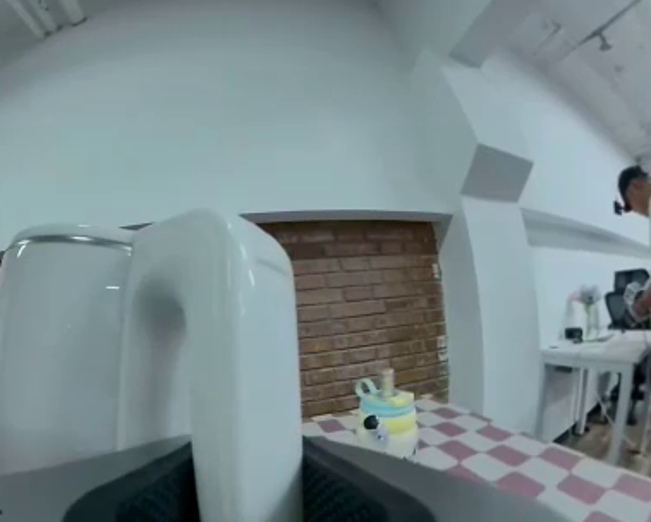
Where along the depth axis is the point at (x=411, y=133), counting from the camera in inches? Round it.
Answer:
45 in
How far away from the viewer does the point at (x=232, y=515) sit in inches? Round it.
Answer:
2 in
What is the direct line distance between the point at (x=232, y=515) and the point at (x=442, y=200) in inches? Round it.
Answer:
47 in
What depth does the camera see the point at (x=358, y=109) at in inches? Round it.
Answer:
42 in
